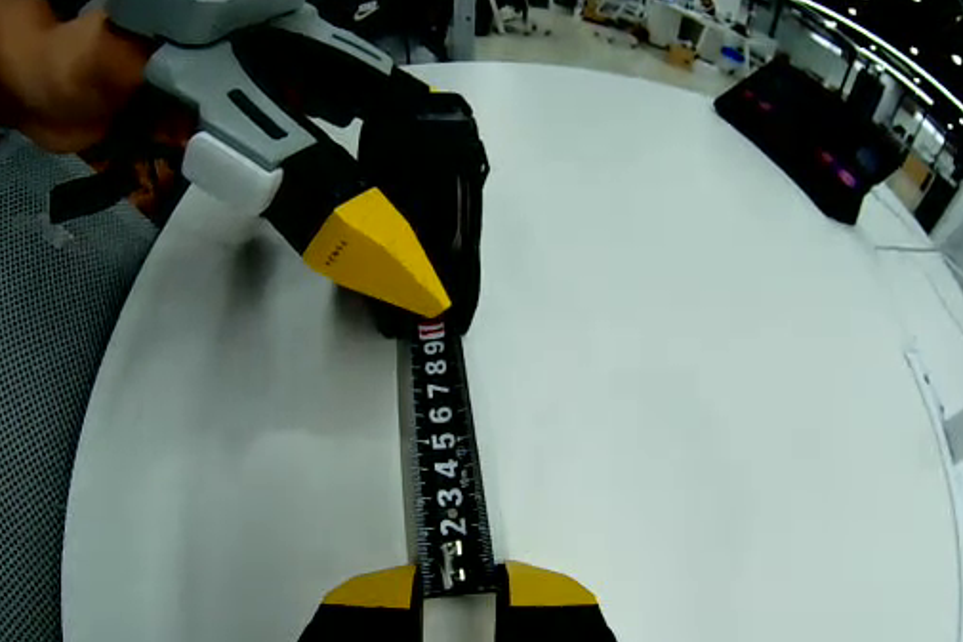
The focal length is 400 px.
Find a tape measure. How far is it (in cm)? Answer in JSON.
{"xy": [452, 547], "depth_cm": 11.1}
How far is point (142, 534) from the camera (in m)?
0.124
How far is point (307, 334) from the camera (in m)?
0.177
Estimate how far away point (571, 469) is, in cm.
14.3
